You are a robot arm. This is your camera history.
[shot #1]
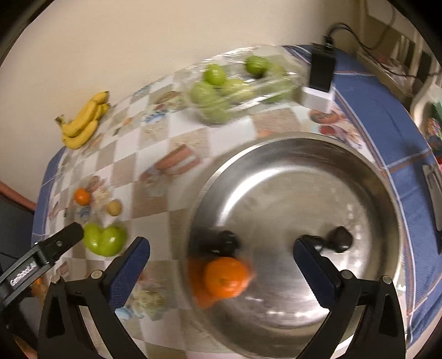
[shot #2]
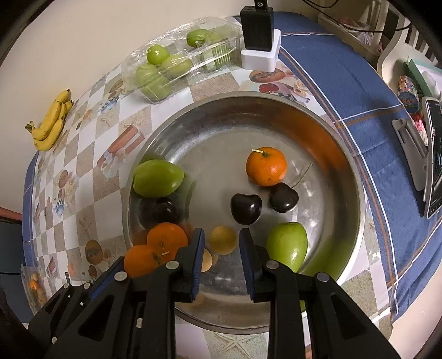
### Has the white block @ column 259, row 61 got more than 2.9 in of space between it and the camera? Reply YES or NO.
YES

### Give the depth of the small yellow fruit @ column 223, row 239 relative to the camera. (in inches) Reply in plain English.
The camera is 4.8 in from the small yellow fruit @ column 223, row 239.

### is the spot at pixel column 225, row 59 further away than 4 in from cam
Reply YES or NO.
YES

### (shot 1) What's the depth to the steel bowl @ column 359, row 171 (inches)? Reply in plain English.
The camera is 5.4 in from the steel bowl @ column 359, row 171.

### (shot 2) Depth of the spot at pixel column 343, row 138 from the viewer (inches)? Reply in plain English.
About 6.0 in from the camera.

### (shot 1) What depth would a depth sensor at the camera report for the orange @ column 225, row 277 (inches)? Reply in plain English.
About 5.1 in.

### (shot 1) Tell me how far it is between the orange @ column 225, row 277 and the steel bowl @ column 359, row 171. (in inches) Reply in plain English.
Around 6.9 in, point to point.

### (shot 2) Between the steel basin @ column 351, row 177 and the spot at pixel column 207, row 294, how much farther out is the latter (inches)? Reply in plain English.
Roughly 1.1 in.

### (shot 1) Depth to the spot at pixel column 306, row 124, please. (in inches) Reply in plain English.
That's 7.9 in.

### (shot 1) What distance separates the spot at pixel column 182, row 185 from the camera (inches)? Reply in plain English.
It's roughly 8.5 in from the lens.

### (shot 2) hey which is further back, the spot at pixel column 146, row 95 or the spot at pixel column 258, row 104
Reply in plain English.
It's the spot at pixel column 146, row 95.

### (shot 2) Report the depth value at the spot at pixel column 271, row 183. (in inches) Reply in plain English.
Its depth is about 5.5 in.

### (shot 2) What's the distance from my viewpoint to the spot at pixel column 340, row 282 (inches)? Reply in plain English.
About 3.9 in from the camera.

